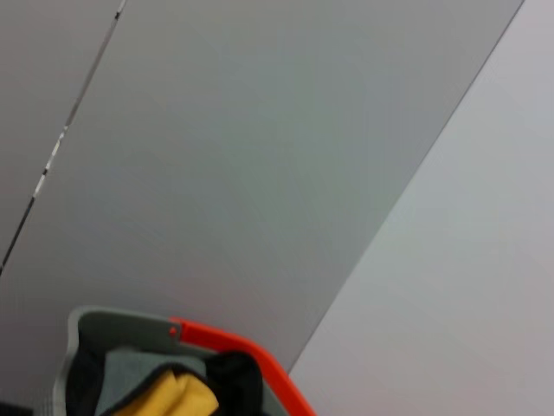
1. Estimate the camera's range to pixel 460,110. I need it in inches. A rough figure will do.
26
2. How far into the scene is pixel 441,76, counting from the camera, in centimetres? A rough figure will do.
65
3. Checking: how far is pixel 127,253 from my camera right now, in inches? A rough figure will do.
24
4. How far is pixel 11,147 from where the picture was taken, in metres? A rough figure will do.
0.54
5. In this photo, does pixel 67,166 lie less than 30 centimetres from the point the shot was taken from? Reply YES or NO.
NO
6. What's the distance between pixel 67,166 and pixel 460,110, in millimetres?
469
